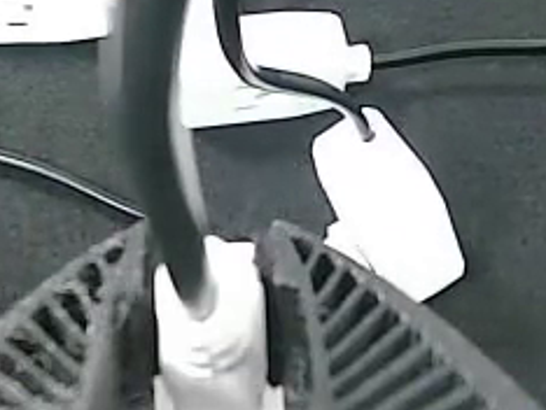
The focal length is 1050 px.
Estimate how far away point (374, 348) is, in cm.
11.2
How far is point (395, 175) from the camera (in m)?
0.26
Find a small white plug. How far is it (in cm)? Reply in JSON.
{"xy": [218, 376], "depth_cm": 12.3}
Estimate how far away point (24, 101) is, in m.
0.30
